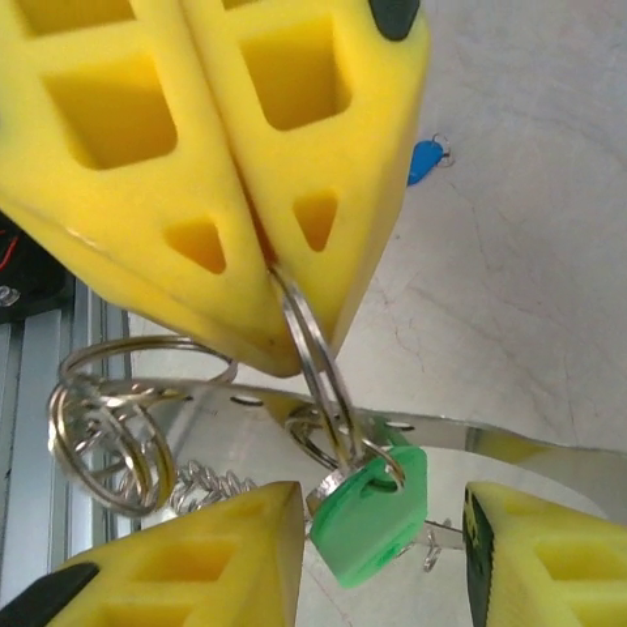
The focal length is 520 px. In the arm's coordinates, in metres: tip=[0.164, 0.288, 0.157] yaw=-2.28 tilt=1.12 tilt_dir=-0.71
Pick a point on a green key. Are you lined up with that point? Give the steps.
Green key: at (371, 514)
Spot straight below the gripper: (384, 521)
Offset right in the picture ≈ -0.003 m
Offset up in the picture ≈ 0.002 m
Picture right, in the arm's axes = (cos(yaw), sin(yaw)) = (cos(-2.28), sin(-2.28)) = (-0.651, -0.759)
Picture up, in the arm's axes = (-sin(yaw), cos(yaw)) = (0.759, -0.651)
Move = offset right × picture right + offset up × picture up = -0.003 × (-0.651, -0.759) + 0.002 × (0.759, -0.651) = (0.003, 0.001) m
Goal = tip + move = (0.164, 0.288) + (0.003, 0.001) = (0.167, 0.289) m
Distance to move = √(0.003² + 0.001²) = 0.003 m
Lined up (within 0.02 m)? 0.003 < 0.02, so yes
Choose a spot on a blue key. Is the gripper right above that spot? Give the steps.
Blue key: at (423, 160)
Spot straight below the gripper: (384, 521)
Offset right in the picture ≈ 0.031 m
Offset up in the picture ≈ 0.289 m
Picture right, in the arm's axes = (cos(yaw), sin(yaw)) = (cos(-2.28), sin(-2.28)) = (-0.651, -0.759)
Picture up, in the arm's axes = (-sin(yaw), cos(yaw)) = (0.759, -0.651)
Move = offset right × picture right + offset up × picture up = 0.031 × (-0.651, -0.759) + 0.289 × (0.759, -0.651) = (0.199, -0.212) m
Goal = tip + move = (0.164, 0.288) + (0.199, -0.212) = (0.363, 0.076) m
Distance to move = √(0.199² + (-0.212)²) = 0.291 m
Lined up (within 0.02 m)? 0.291 ≥ 0.02, so no
